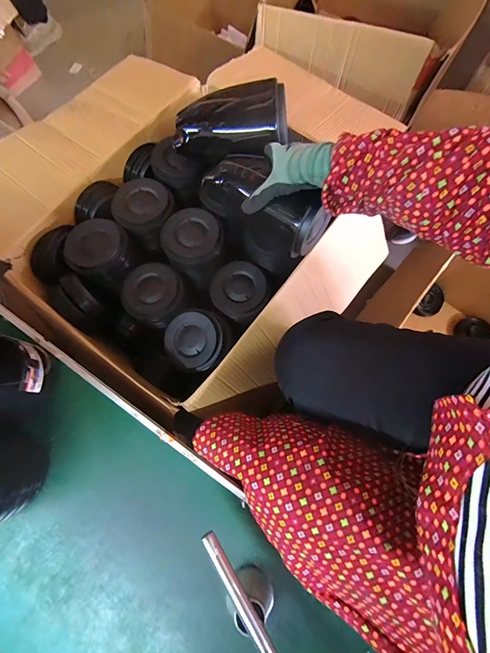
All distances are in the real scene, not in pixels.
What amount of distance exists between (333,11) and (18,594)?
2000mm

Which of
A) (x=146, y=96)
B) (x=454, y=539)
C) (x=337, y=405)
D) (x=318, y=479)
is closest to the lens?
(x=454, y=539)

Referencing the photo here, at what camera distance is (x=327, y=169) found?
1.284 feet

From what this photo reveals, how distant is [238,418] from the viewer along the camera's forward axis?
45.9 centimetres

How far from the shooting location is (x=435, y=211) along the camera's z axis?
0.325 m

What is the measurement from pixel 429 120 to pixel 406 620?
4.747 feet

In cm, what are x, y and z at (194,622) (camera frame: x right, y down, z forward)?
(-6.6, 38.9, 40.9)

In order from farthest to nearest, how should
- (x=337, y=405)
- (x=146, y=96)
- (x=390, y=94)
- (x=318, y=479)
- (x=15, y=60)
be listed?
(x=15, y=60) > (x=390, y=94) > (x=146, y=96) > (x=337, y=405) > (x=318, y=479)

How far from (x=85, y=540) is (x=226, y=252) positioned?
55.6 centimetres

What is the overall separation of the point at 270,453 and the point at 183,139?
54.2 cm

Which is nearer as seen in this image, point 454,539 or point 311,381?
point 454,539

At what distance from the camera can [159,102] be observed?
0.691 metres

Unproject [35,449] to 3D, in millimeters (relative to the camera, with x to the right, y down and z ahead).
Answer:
(-315, 185, 466)

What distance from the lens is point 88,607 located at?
0.407m

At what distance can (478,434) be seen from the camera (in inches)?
9.43

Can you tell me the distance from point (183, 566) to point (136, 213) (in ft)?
1.981

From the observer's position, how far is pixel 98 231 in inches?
24.03

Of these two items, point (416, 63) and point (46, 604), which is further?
point (416, 63)

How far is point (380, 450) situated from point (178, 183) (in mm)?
621

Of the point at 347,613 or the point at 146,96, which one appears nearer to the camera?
the point at 347,613

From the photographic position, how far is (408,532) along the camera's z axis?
0.325 meters

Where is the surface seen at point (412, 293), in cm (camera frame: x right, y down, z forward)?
(72.7, -14.1, 134.9)

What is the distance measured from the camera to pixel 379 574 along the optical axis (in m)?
0.318
